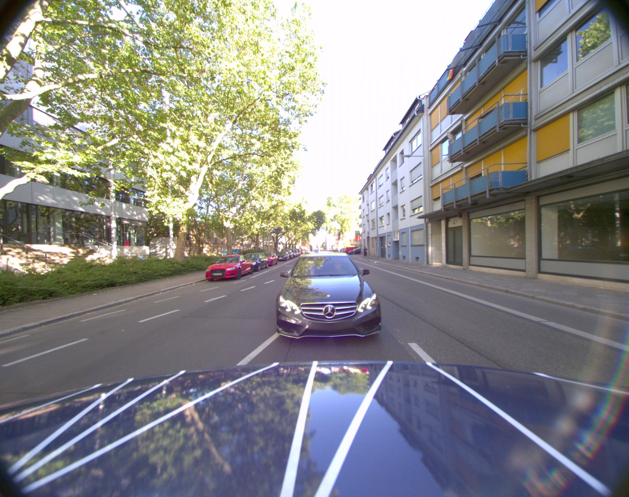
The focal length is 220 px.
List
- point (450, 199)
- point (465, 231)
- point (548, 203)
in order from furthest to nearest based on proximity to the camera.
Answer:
point (465, 231)
point (450, 199)
point (548, 203)

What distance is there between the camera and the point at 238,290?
9.76m

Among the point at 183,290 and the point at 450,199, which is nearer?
the point at 183,290

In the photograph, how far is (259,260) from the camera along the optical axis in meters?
17.6

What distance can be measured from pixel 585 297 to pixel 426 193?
12.5 m

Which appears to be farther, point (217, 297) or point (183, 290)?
point (183, 290)

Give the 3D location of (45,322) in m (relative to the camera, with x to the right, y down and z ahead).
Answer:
(-7.01, 1.85, 5.74)

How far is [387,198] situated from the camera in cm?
2788

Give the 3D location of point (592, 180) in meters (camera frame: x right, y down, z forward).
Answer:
(8.68, -2.22, 6.94)

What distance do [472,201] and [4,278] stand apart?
59.5 feet

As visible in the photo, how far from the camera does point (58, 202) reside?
18.3 m

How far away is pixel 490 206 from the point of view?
11.0 m

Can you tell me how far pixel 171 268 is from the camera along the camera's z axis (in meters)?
13.2

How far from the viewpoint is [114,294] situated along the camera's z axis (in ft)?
29.9

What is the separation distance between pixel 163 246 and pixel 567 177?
4480 centimetres

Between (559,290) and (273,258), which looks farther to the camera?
(273,258)

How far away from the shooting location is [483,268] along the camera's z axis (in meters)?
11.8

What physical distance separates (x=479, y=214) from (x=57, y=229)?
32057 mm

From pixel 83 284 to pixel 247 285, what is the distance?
6.05 m

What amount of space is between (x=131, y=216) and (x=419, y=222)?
101 feet

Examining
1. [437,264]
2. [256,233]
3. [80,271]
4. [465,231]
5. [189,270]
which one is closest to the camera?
[80,271]

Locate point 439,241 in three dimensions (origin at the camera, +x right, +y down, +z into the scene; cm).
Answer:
(941, -75, 1685)

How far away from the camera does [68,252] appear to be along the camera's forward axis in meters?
14.8
